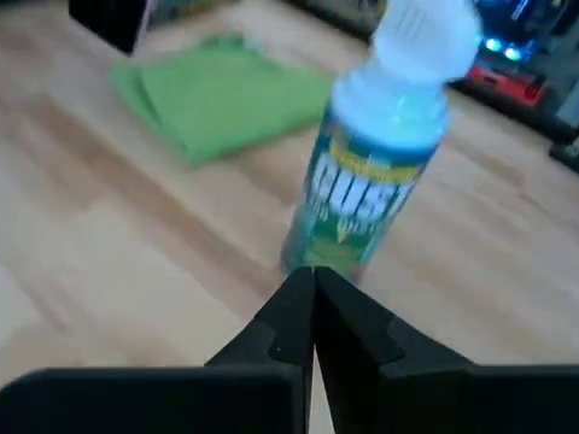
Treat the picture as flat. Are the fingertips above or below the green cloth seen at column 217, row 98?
below

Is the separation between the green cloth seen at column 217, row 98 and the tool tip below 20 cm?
no

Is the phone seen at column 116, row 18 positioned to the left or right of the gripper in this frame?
left

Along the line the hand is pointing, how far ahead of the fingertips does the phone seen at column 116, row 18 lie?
around 12.0 in

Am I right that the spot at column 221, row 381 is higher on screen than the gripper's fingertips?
no

